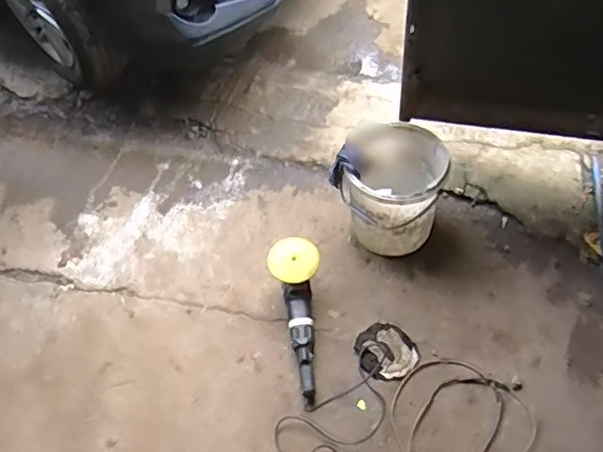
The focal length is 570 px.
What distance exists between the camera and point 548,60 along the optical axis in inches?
60.51

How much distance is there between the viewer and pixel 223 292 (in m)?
1.747

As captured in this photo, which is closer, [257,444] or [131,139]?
[257,444]

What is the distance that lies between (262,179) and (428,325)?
80.2cm

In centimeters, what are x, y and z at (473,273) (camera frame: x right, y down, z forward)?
(53.1, 14.6, 173.6)

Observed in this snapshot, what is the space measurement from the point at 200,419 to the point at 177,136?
110.5 cm

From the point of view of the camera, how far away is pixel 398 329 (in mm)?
1606

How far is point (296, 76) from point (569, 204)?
114.1 cm

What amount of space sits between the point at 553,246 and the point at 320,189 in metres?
0.774

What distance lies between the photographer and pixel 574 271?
168.7cm

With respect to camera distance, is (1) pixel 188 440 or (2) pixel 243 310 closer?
(1) pixel 188 440

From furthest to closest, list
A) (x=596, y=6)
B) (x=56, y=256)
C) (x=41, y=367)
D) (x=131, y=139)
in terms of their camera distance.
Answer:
(x=131, y=139) > (x=56, y=256) > (x=41, y=367) > (x=596, y=6)

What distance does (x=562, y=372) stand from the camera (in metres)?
1.509

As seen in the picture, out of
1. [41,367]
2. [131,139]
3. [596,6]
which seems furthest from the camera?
[131,139]

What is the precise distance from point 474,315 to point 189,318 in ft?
2.781

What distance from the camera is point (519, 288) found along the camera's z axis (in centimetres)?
168.7

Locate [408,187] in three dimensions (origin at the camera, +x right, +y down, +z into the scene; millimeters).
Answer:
(329, -120, 1733)

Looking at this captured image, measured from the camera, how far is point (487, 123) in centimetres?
183.6

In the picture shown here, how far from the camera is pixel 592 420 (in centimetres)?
141.4

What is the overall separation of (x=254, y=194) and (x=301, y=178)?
0.579 ft

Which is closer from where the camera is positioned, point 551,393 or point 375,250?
point 551,393

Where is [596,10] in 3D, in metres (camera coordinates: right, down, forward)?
(0.733, -0.535, 1.393)

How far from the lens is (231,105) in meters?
2.231
